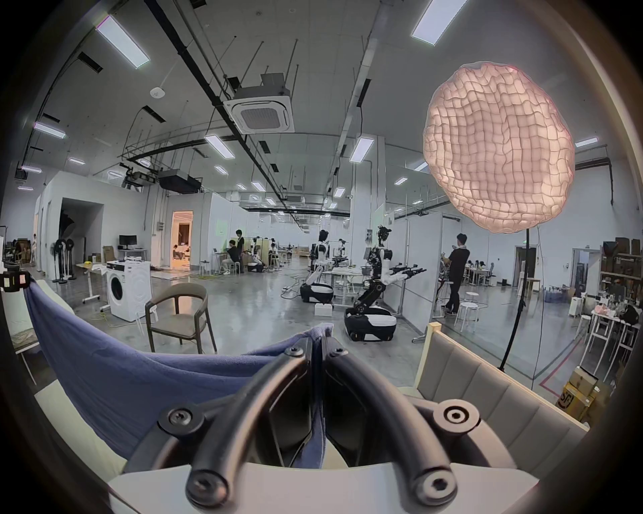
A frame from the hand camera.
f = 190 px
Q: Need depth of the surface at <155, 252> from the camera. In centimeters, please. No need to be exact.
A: ~555 cm
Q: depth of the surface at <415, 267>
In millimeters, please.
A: ~2254 mm
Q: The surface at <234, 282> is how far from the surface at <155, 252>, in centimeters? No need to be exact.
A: ~399 cm
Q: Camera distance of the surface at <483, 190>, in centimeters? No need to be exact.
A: ~67 cm
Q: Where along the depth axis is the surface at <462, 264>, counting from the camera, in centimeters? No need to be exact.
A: ~308 cm
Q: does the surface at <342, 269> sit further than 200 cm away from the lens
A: Yes
